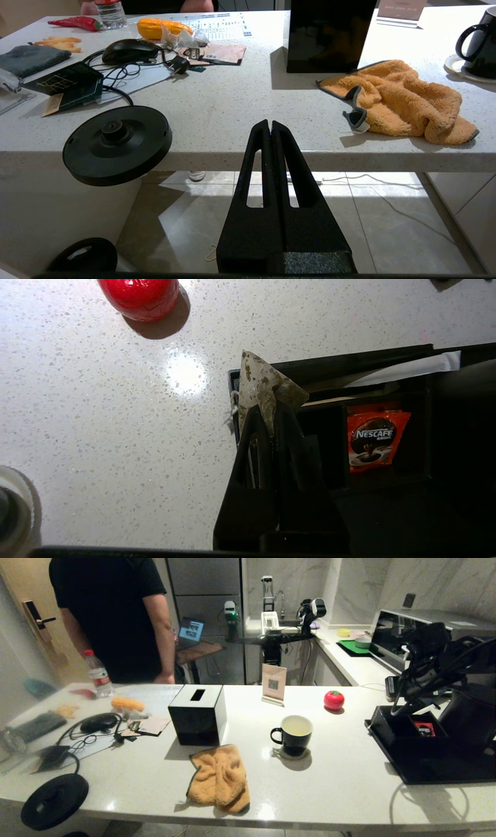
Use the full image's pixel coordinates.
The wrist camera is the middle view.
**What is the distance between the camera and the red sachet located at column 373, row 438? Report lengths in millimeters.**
Approximately 244mm

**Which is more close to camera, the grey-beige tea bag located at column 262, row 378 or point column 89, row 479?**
The grey-beige tea bag located at column 262, row 378

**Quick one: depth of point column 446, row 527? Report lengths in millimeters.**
Approximately 284mm

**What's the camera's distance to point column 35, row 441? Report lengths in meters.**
Approximately 0.268m

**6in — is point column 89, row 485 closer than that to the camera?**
No

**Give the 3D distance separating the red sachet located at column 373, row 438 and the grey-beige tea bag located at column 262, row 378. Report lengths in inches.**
Approximately 6.9in

